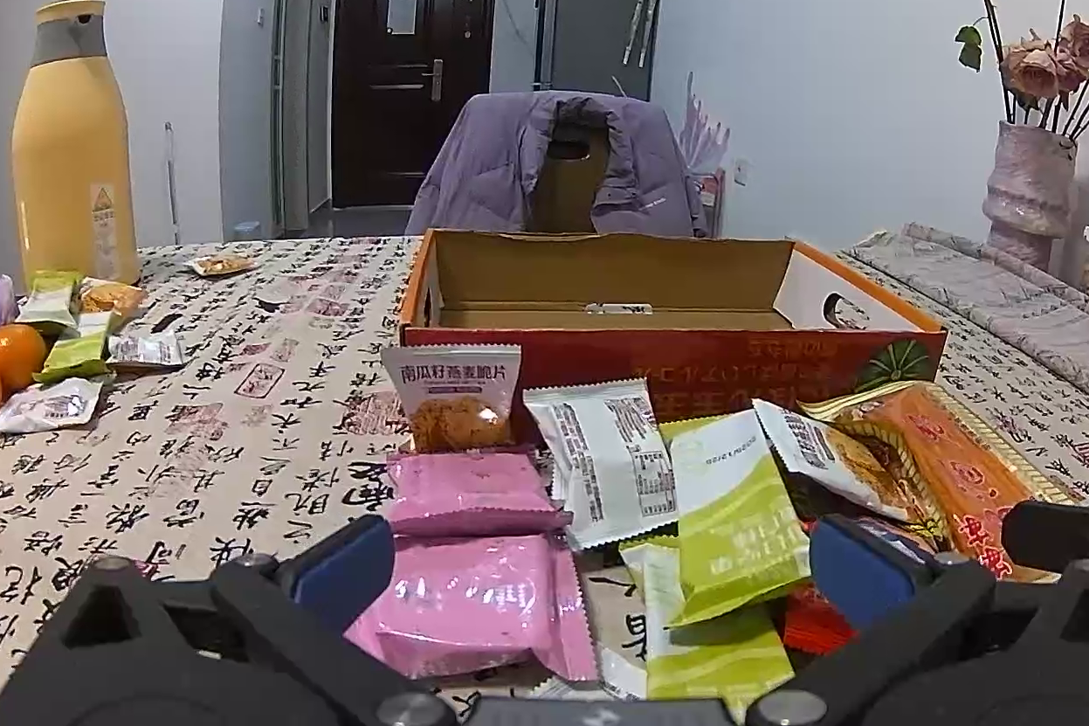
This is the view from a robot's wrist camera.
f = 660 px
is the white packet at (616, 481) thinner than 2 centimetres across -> No.
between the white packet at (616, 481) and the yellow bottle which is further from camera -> The yellow bottle.
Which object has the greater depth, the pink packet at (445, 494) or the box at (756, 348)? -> The box.
